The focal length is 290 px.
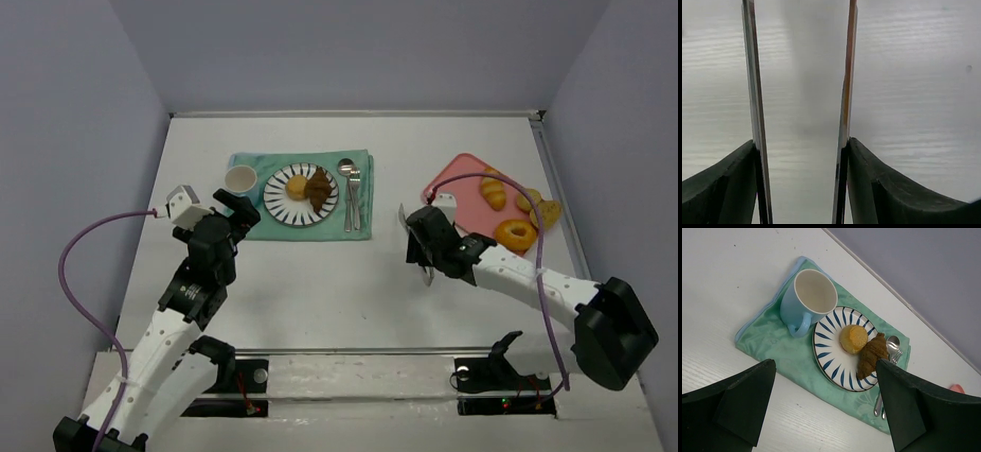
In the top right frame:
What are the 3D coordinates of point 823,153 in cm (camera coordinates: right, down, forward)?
(-0.7, 3.1, 21.9)

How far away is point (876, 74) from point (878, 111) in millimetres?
26

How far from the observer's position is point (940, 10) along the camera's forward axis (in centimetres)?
20.1

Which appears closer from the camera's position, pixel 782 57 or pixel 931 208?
pixel 931 208

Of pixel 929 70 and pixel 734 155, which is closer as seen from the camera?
pixel 734 155

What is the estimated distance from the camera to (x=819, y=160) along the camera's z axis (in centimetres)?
22.0

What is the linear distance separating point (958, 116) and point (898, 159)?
5.2cm

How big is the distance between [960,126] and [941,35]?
0.066m

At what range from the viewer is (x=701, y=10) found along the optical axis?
0.677ft

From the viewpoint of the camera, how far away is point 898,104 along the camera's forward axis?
8.31 inches

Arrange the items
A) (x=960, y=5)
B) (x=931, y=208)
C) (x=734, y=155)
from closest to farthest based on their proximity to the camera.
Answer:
(x=931, y=208) → (x=734, y=155) → (x=960, y=5)

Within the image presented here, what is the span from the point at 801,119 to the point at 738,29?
0.265ft

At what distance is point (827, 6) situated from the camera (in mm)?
203

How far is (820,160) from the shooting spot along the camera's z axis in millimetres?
220

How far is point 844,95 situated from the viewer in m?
0.211

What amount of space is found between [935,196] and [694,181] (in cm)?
7.2

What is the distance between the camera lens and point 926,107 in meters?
0.210

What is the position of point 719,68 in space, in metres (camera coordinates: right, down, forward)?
(-0.083, -0.033, 0.212)

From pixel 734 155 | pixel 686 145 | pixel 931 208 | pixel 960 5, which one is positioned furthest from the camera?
pixel 686 145

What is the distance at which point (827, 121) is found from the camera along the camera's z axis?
215 millimetres

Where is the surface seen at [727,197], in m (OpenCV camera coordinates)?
(-0.034, 0.028, 0.093)

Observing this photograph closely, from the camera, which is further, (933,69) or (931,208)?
(933,69)

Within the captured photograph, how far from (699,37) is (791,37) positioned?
69mm
